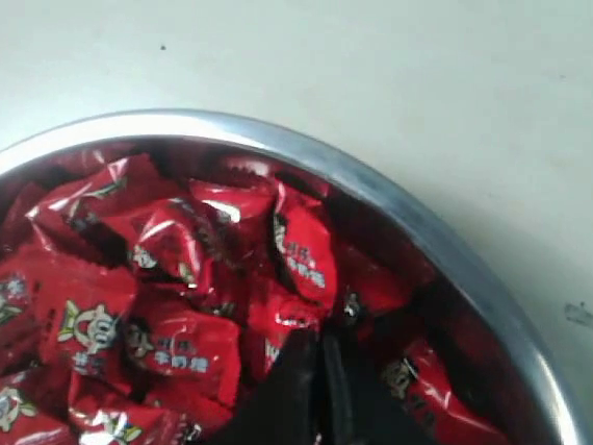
<question>Swinging the camera left or right: which one points it more away from the steel bowl at (529, 391)?
1) right
2) left</question>
<answer>2</answer>
<question>To slip past the steel bowl at (529, 391) without contact, should the gripper travel along the left or right part of the frame?
1) left
2) right</question>
<answer>1</answer>
<question>For someone looking through this camera's viewfinder, is the red candy at (415, 377) on their right or left?
1) left
2) right</question>
<answer>2</answer>
